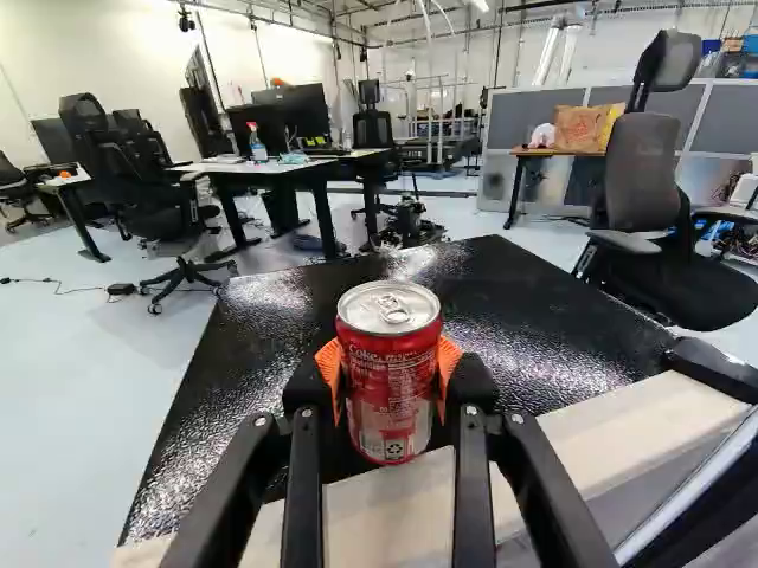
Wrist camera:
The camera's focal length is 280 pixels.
If this photo were rotated 90 degrees counterclockwise, would the red metal can seen at [387, 318] be below or above the bottle seen at [258, 154]?
A. below
B. above
B
Trading the positions of the bottle seen at [258, 154] and the red metal can seen at [387, 318], which of them, the red metal can seen at [387, 318] or the bottle seen at [258, 154], moves to the right?
A. the red metal can
B. the bottle
B
If a point cloud filter discards everything beyond a cutoff distance, which of the bottle seen at [258, 154] or the red metal can seen at [387, 318] could survive while the other is cut?
A. the bottle
B. the red metal can
B
Is it correct to say that the bottle seen at [258, 154] sits farther from the camera than the red metal can seen at [387, 318]?
A. no
B. yes
B
